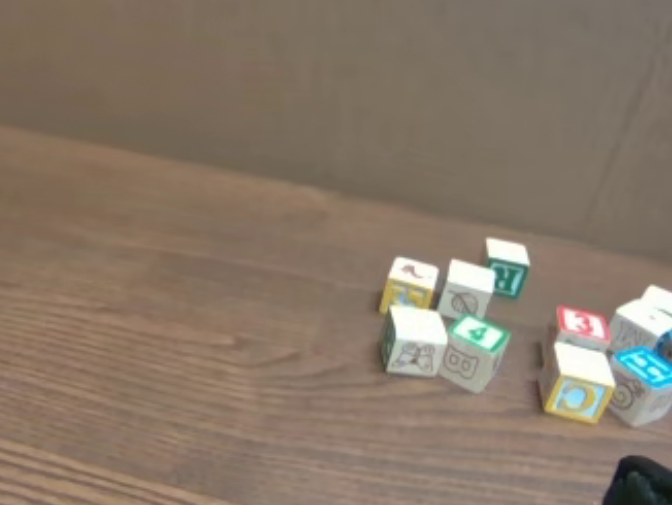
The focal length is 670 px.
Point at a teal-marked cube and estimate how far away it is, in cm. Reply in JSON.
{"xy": [506, 254], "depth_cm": 48.5}
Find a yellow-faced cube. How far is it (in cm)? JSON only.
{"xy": [576, 382], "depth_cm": 37.2}
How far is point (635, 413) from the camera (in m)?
0.378
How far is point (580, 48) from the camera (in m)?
0.537
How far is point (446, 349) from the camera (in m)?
0.390
